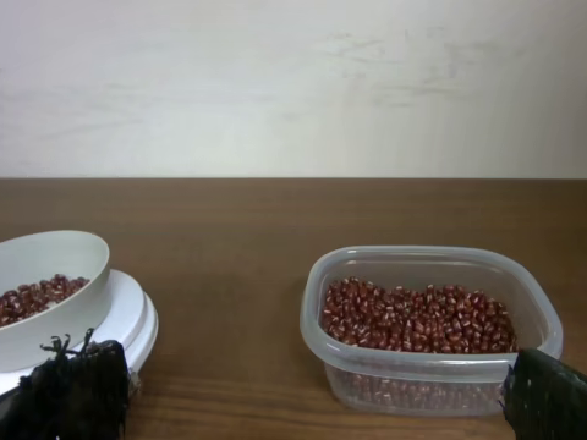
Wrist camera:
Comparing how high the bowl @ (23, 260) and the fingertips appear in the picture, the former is higher.
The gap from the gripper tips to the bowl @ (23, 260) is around 0.34m.
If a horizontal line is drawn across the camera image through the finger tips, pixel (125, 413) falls below it.
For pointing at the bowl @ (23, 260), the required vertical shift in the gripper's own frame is down.
